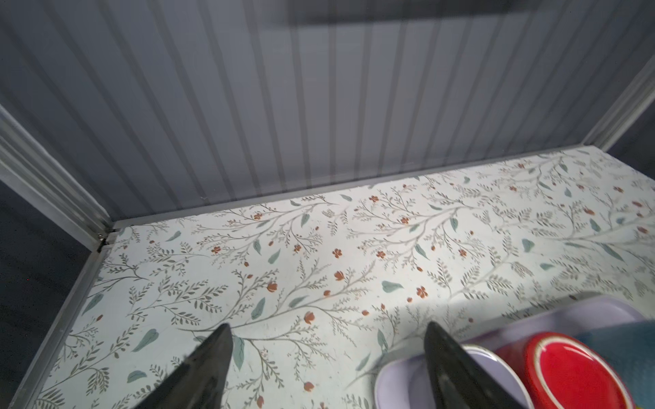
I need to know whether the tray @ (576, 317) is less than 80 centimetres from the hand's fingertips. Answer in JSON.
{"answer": true}
